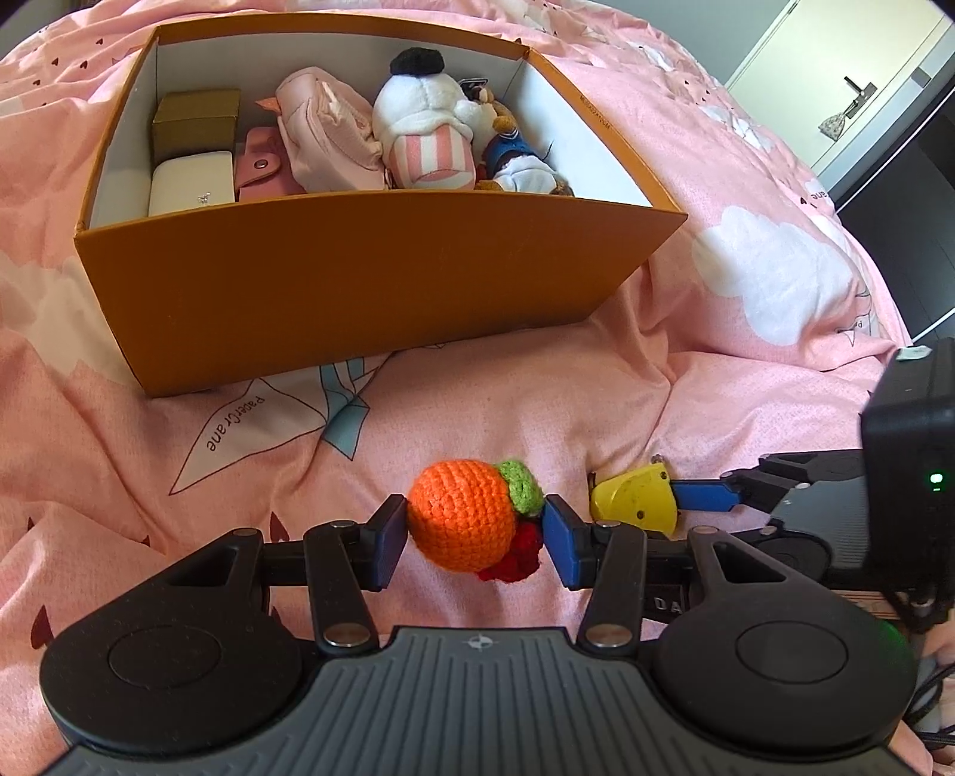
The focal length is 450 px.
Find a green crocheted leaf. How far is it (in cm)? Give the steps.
Pixel: (519, 484)
Edge pixels: (508, 459), (536, 517)
Apparent size = sqrt((536 - 508)^2 + (517 - 459)^2) = 64 px
Actual size: about 2.2 cm
Depth = focal length * actual size / apparent size = 450 * 2.2 / 64 = 15.5 cm
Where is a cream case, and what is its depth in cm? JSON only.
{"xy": [191, 182], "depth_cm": 20.8}
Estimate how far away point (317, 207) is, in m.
0.127
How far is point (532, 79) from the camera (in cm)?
29.9
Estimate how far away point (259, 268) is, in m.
0.141
